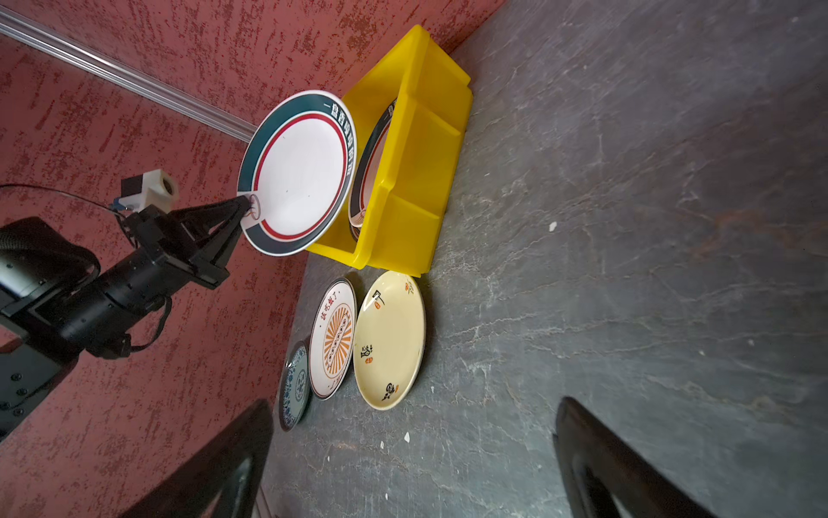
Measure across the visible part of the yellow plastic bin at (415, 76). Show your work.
True size ≈ 22.7 cm
Opposite edges: (367, 264), (425, 30)
Size in pixels = √((425 − 367)² + (264 − 30)²) = 241 px
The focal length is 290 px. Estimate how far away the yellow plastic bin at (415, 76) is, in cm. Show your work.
Depth = focal length × true size ÷ size in pixels = 290 × 22.7 ÷ 241 = 27.3 cm
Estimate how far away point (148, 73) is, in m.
0.621
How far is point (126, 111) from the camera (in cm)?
62.6
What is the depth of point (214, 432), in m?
0.652
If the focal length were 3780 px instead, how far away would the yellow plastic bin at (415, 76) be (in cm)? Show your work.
Depth = focal length × true size ÷ size in pixels = 3780 × 22.7 ÷ 241 = 356.0 cm
